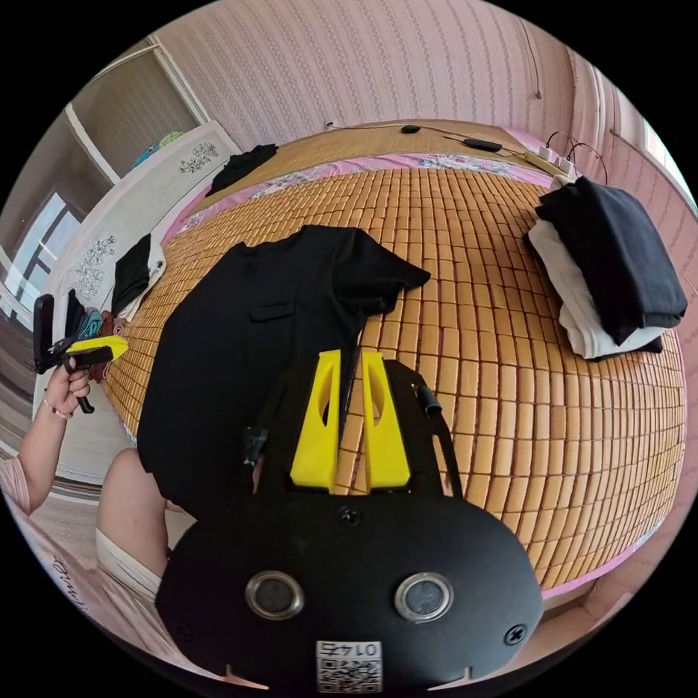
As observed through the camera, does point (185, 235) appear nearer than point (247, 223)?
No

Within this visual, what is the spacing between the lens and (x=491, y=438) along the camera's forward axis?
0.161 m

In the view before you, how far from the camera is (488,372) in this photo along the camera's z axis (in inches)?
7.31

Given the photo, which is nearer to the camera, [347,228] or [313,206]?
[347,228]

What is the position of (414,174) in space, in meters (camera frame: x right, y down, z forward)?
(0.158, -0.421, 0.387)

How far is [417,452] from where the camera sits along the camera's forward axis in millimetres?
64

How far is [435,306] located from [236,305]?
314 mm

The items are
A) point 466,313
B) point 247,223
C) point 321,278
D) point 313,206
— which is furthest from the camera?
point 247,223

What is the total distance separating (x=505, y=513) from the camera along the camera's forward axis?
0.126 m

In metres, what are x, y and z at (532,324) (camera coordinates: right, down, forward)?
(0.220, -0.031, 0.191)

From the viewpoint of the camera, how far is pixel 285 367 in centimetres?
24.9

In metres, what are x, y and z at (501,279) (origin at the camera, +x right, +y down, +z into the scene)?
(0.204, -0.094, 0.226)

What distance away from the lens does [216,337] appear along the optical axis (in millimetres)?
306

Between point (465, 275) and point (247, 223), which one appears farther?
point (247, 223)

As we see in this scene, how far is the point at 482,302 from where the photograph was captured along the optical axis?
0.220 metres

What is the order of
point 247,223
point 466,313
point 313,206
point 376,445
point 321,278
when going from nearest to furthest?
point 376,445 < point 466,313 < point 321,278 < point 313,206 < point 247,223

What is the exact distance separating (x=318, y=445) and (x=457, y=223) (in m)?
0.381

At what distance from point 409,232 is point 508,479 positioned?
0.359 meters

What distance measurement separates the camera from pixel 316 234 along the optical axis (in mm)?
347

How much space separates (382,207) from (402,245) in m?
0.127

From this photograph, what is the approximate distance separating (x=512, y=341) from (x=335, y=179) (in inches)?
22.75

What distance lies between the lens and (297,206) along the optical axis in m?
0.439

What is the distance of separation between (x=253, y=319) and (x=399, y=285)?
0.218 m
